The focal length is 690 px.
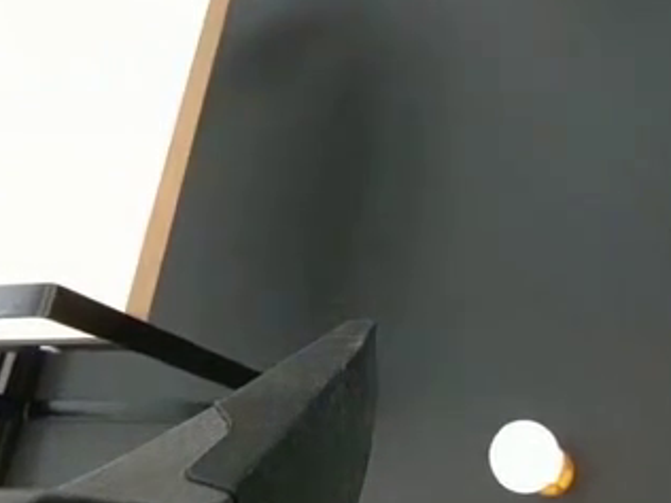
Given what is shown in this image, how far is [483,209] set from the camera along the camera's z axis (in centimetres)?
37.4

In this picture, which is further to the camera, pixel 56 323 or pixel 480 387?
pixel 480 387

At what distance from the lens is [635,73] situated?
0.36 meters

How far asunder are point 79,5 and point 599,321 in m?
0.28

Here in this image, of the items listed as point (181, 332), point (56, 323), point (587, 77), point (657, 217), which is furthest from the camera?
point (181, 332)

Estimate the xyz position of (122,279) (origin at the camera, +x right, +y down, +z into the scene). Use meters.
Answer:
(-0.073, 0.010, 0.259)

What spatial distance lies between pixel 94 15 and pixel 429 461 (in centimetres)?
25.7

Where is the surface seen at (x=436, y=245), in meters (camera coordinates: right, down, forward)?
(0.056, -0.003, 0.378)

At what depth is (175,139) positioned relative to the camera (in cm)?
27.9

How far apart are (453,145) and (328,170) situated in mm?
81

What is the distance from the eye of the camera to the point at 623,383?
305 millimetres

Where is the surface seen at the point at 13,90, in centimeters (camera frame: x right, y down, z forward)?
(-13.8, -7.1, 33.1)

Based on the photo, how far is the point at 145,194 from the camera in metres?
0.27

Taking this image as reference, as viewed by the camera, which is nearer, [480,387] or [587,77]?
[480,387]

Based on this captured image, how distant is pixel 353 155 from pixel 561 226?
5.52 inches

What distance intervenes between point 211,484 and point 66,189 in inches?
9.75

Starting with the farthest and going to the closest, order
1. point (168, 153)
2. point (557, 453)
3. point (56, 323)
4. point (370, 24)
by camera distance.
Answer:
point (370, 24), point (168, 153), point (557, 453), point (56, 323)

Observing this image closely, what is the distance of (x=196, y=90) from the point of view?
0.958 feet

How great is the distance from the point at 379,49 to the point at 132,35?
0.18 meters

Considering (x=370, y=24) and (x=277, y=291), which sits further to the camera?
(x=370, y=24)

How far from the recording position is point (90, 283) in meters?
0.27

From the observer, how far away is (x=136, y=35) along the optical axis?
0.31m

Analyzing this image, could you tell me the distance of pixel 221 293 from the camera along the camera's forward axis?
0.43m
